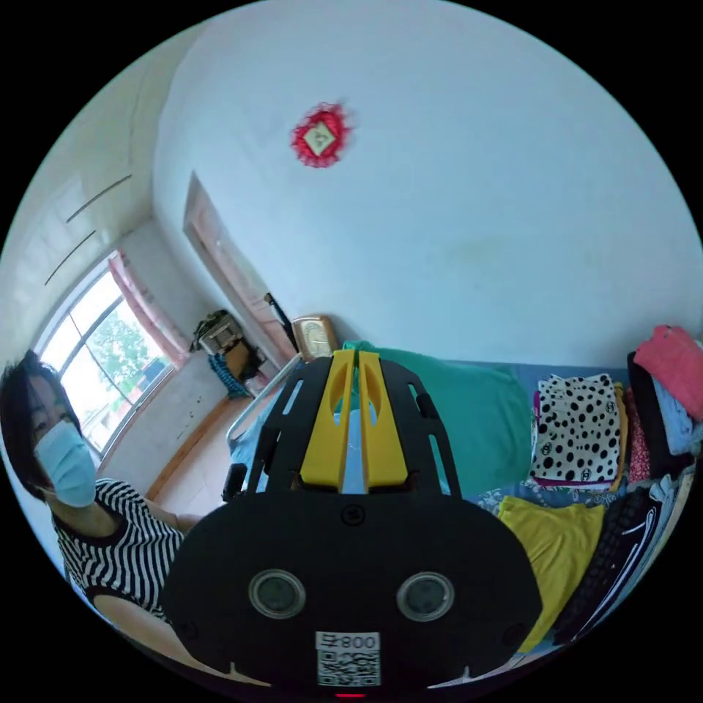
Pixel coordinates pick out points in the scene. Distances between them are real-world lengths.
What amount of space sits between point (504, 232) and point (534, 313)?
0.319 meters

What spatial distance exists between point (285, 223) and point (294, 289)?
1.576 ft

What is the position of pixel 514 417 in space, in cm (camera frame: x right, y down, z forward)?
(59.2, 22.4, 60.3)

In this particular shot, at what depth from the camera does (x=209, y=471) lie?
2180 millimetres

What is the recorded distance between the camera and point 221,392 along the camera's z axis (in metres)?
3.336

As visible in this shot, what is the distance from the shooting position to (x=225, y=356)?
2.665 metres

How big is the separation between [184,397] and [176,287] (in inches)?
74.93

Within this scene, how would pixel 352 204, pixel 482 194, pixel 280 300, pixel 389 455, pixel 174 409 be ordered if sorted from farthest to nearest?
pixel 174 409
pixel 280 300
pixel 352 204
pixel 482 194
pixel 389 455

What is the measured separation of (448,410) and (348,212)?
92.2cm

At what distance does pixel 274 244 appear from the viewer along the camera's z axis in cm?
112.8

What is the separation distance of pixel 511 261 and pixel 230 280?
2658 mm

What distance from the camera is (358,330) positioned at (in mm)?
1278

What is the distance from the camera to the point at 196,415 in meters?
2.987

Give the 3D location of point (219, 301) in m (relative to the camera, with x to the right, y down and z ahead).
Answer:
(-1.955, -0.793, 2.528)

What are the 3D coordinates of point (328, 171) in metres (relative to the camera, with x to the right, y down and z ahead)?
(-0.106, -0.747, 0.629)

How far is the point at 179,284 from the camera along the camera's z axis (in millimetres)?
2633

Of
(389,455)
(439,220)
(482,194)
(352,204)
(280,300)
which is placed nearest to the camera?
(389,455)

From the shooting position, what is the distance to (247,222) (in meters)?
1.098

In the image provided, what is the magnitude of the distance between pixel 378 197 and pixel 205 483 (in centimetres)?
343.0

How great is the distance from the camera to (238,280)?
200.1 centimetres

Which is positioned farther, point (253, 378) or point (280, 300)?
point (253, 378)

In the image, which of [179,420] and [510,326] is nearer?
[510,326]

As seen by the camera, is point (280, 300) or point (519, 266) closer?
point (519, 266)
